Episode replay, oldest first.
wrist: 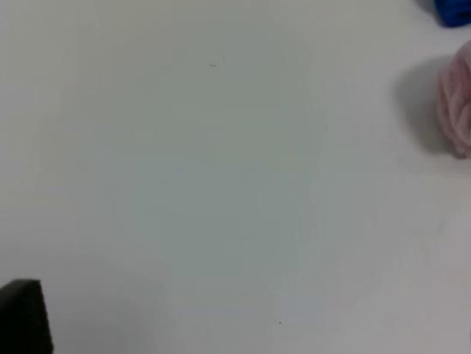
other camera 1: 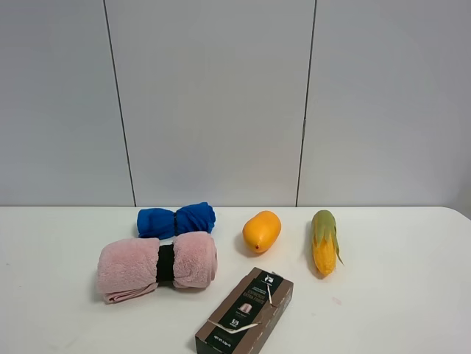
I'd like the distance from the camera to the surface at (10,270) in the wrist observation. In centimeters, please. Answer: Looks like 37.4 centimeters.
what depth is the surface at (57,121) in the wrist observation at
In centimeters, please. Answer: Its depth is about 45.3 centimeters.
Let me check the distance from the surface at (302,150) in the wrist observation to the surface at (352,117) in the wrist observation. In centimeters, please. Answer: They're about 5.9 centimeters apart.
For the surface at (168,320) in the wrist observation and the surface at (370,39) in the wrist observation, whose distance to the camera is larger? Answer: The surface at (370,39) in the wrist observation is further away.
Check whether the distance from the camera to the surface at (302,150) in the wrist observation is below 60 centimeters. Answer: Yes
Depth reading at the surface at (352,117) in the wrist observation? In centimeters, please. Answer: That's 46.1 centimeters.
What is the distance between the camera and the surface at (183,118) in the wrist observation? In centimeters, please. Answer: Its depth is about 45.7 centimeters.
